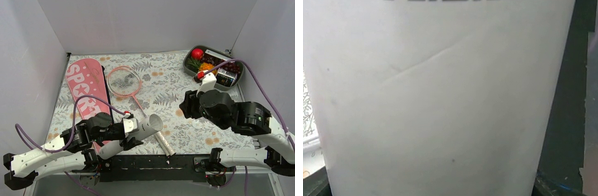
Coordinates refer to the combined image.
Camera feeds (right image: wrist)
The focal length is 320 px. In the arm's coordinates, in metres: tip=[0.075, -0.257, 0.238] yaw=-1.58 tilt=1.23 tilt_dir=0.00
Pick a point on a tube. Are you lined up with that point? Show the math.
Tube: at (443, 84)
Going straight down, the gripper lands at: (433, 159)
Error right in the picture ≈ 0.005 m
Error up in the picture ≈ -0.009 m (measured parallel to the ground, though from here the point appears above the landing spot)
Picture right, in the arm's axes = (cos(yaw), sin(yaw)) = (cos(-1.58), sin(-1.58)) = (-0.009, -1.000)
Picture up, in the arm's axes = (-sin(yaw), cos(yaw)) = (1.000, -0.009)
Move = error right · picture right + error up · picture up = 0.005 · (-0.009, -1.000) + (-0.009) · (1.000, -0.009) = (-0.009, -0.005) m
Target = tip + move = (0.075, -0.257) + (-0.009, -0.005) = (0.066, -0.262) m
Length of the move = √((-0.009)² + (-0.005)²) = 0.010 m
Lined up (within 0.02 m)? 0.010 < 0.02, so yes
